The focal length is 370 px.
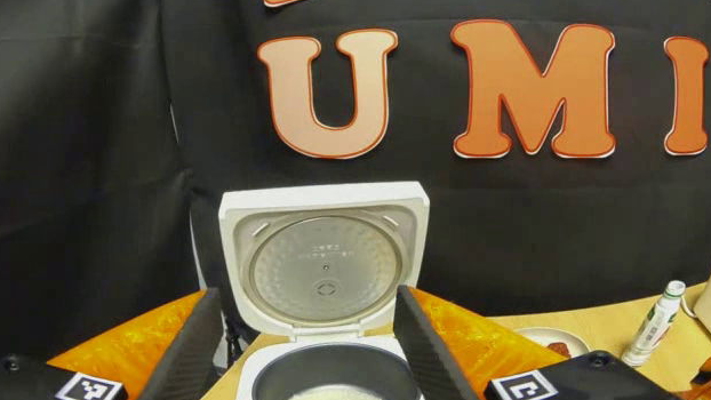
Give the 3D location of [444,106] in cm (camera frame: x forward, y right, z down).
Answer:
(70.1, 18.3, -20.7)

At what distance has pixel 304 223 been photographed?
0.410 metres

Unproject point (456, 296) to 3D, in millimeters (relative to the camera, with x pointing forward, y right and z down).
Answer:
(826, 244, 265)

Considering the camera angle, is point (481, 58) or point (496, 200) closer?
point (481, 58)

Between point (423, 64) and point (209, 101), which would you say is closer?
point (423, 64)

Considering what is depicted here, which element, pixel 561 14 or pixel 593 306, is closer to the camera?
pixel 561 14

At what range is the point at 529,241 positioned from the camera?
74.5cm

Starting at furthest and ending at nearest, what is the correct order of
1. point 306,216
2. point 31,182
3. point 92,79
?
1. point 92,79
2. point 31,182
3. point 306,216

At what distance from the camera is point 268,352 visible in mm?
472

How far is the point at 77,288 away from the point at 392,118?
0.809m

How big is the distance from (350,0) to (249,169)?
1.831ft

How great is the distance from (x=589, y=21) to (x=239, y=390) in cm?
93.9

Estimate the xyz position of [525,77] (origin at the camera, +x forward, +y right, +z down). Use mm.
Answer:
(631, 346, -258)

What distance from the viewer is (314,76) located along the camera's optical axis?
30.24 inches

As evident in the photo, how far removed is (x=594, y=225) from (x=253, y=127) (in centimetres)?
88.6

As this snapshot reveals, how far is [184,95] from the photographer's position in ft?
2.968

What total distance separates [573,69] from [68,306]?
46.86 inches

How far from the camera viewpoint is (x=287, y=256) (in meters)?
0.434

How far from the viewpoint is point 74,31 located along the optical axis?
1.794 feet

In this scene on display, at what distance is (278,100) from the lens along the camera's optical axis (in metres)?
0.824

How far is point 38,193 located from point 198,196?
0.509 m

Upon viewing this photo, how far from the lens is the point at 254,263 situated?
43.0 centimetres

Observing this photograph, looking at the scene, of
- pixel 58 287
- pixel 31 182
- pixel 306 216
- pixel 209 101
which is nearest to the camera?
pixel 306 216
